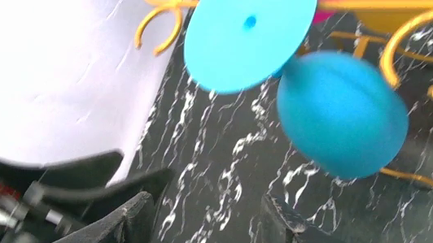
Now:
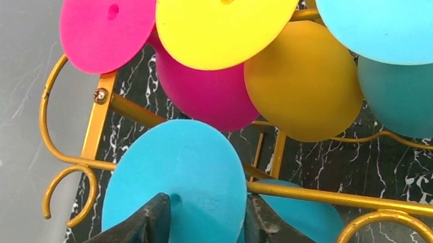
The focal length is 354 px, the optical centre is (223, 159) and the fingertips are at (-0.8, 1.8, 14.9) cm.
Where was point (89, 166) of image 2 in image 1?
[177, 5]
